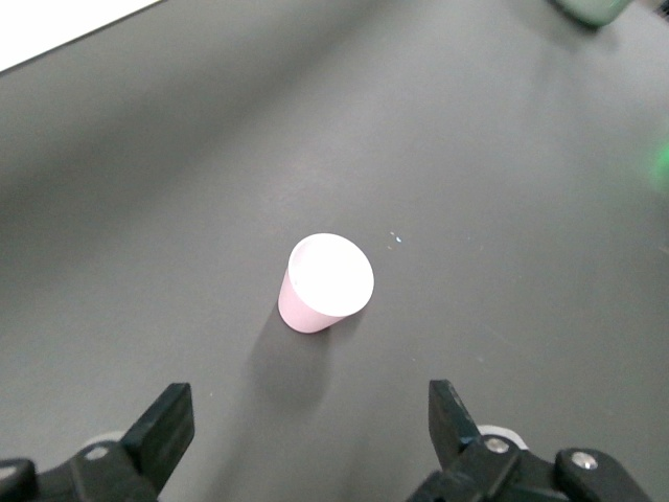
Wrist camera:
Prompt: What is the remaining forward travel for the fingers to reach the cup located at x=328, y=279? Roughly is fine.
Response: roughly 20 cm

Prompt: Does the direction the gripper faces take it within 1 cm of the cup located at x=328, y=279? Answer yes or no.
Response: no

